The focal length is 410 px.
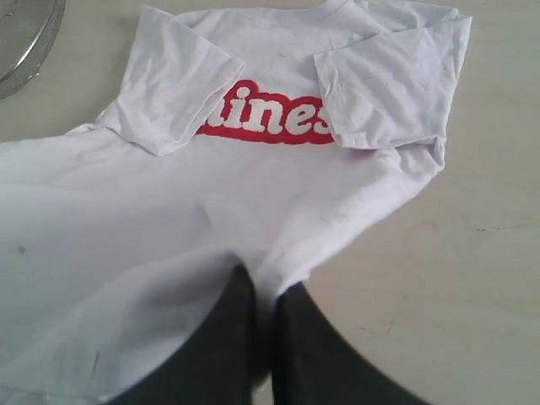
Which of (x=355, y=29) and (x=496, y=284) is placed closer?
(x=496, y=284)

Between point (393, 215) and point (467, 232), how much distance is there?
0.070 metres

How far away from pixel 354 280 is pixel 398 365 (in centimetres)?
8.2

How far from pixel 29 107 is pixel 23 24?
0.503 feet

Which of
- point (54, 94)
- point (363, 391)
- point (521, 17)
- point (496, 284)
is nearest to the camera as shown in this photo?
point (363, 391)

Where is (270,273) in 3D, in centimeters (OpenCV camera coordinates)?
(0.0, 2.3, 10.9)

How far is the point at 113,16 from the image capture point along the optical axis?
0.656 metres

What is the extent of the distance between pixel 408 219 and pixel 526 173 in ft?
0.400

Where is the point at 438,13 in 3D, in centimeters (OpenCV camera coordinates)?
(19.4, -19.6, 48.1)

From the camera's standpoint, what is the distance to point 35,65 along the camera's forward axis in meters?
0.639

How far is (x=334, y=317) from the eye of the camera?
1.318 ft

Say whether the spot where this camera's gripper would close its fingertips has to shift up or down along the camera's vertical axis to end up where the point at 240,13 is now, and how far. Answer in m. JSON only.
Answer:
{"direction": "up", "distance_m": 0.248}

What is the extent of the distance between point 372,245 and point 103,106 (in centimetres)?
41.0

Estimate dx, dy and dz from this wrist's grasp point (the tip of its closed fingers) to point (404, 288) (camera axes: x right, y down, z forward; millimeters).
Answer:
(130, 67, 278)

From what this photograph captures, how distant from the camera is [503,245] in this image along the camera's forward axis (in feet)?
1.293

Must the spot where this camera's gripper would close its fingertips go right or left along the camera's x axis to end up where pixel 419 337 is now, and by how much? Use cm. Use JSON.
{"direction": "right", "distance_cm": 13.7}

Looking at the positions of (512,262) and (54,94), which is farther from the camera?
(54,94)

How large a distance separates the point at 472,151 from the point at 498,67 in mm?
110

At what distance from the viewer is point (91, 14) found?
67.0 cm

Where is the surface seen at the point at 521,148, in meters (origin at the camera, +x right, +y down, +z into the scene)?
(0.256, -0.036, 0.425)

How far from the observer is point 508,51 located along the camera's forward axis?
473 mm

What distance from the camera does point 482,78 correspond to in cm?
46.7

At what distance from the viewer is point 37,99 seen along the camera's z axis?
2.031 feet

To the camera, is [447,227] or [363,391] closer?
[363,391]

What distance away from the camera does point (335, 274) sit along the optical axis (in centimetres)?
41.7

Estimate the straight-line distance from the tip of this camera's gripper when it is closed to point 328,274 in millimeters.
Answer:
311

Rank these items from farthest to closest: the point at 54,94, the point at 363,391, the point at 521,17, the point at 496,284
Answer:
the point at 54,94, the point at 521,17, the point at 496,284, the point at 363,391
